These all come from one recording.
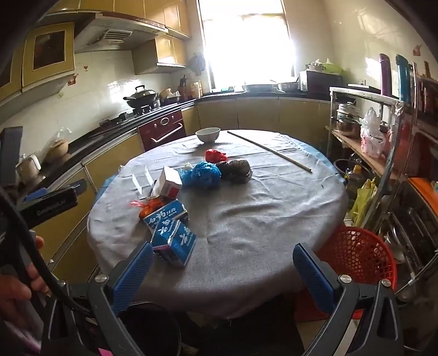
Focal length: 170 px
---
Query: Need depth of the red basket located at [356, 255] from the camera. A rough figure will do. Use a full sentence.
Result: From the viewpoint of this photo, the red basket located at [356, 255] is 33 cm away.
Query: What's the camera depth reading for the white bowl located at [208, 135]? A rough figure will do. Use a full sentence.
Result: In camera coordinates, the white bowl located at [208, 135] has a depth of 71 cm.
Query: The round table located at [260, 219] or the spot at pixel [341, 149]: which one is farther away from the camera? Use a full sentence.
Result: When the round table located at [260, 219] and the spot at pixel [341, 149] are compared by camera distance, the farther is the spot at pixel [341, 149].
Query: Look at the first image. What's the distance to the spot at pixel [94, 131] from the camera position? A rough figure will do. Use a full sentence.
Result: Along the camera's viewing axis, the spot at pixel [94, 131] is 101 cm out.
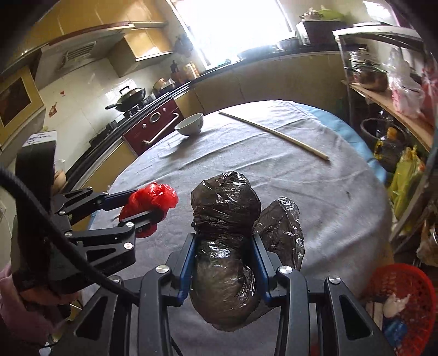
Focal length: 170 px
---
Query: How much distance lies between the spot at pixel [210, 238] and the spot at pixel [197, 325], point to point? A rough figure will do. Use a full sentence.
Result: The real-world distance between the spot at pixel [210, 238] and the spot at pixel [197, 325] is approximately 14 cm.
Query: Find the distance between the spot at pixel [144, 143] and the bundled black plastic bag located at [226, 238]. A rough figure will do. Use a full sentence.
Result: The vector from the spot at pixel [144, 143] to the bundled black plastic bag located at [226, 238] has a length of 99 cm.
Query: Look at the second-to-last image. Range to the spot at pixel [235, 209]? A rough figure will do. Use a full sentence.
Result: The scene depth at the spot at pixel [235, 209] is 38 cm.
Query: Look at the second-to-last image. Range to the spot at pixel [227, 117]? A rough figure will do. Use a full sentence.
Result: The image puts the spot at pixel [227, 117] at a depth of 164 cm.
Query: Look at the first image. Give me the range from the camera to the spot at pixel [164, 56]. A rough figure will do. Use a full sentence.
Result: From where the picture was taken, the spot at pixel [164, 56] is about 130 cm away.
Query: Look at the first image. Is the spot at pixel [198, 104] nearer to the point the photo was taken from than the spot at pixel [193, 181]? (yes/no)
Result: No.
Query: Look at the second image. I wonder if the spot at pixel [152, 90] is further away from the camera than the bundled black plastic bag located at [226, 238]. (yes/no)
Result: Yes.
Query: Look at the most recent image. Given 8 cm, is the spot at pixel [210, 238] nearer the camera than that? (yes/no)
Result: No.
